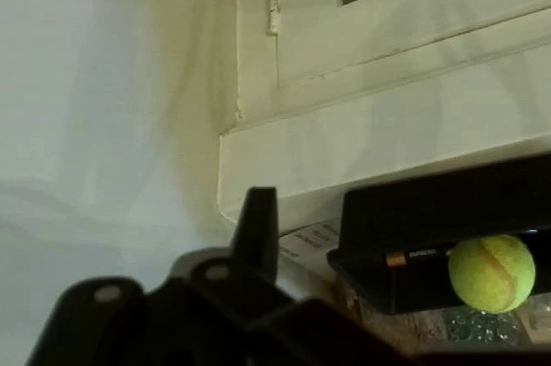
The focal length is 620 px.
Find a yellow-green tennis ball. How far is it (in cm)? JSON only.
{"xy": [492, 265], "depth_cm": 43.8}
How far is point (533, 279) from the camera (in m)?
0.46
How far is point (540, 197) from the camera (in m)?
0.36
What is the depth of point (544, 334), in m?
0.72
